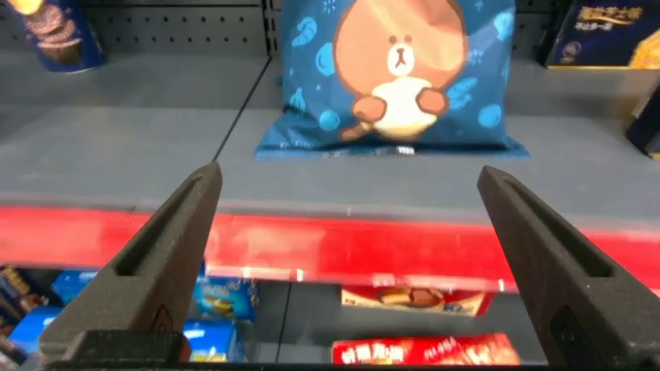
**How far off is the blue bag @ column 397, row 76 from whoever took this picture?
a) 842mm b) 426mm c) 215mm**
c

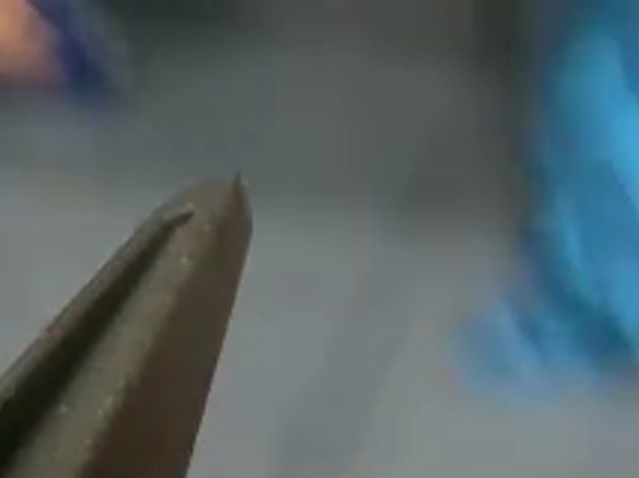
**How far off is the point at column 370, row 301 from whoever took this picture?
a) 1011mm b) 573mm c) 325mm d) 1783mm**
c

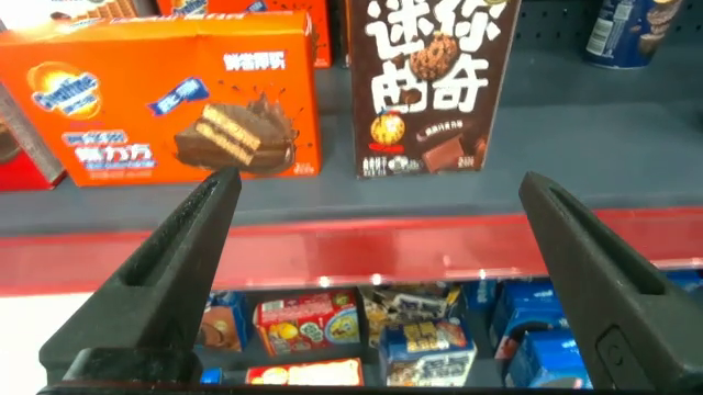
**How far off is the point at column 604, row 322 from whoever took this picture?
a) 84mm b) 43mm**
a

